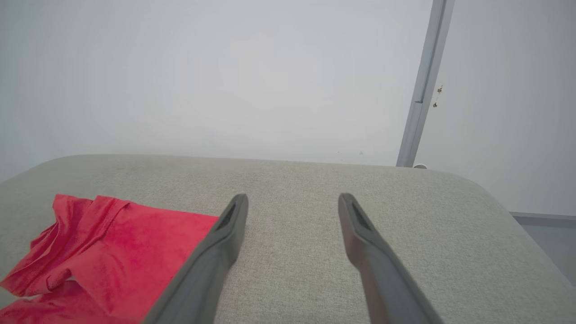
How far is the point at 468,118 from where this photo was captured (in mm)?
603

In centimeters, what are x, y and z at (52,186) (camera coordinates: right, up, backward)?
(-47.8, -5.0, -43.6)

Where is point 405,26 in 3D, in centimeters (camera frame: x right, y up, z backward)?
(26.6, 30.4, -48.4)

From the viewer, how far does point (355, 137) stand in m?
0.624

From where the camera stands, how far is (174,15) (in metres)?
0.528

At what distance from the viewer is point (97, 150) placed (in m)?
0.767

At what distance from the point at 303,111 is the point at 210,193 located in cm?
35.2

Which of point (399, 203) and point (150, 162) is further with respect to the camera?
point (150, 162)

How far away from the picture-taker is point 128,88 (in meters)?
0.642

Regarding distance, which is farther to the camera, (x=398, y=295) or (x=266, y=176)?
(x=266, y=176)

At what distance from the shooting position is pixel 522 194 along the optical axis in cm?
68.4

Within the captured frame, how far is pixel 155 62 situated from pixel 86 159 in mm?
313

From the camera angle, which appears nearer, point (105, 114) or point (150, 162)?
point (150, 162)

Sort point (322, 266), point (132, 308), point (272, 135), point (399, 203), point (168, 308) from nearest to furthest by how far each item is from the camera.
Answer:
point (168, 308) < point (132, 308) < point (322, 266) < point (399, 203) < point (272, 135)

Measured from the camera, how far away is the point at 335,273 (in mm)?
246

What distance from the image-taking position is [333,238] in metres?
0.286

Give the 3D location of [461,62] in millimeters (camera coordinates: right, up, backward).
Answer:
(440, 250, -541)

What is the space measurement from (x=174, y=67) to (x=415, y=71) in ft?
2.031

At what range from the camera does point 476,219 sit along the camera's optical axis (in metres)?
0.317

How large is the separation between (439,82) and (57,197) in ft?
2.569

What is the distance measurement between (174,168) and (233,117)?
24.7 centimetres

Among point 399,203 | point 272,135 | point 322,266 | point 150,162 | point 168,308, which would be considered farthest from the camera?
point 272,135

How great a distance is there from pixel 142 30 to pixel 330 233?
661 millimetres
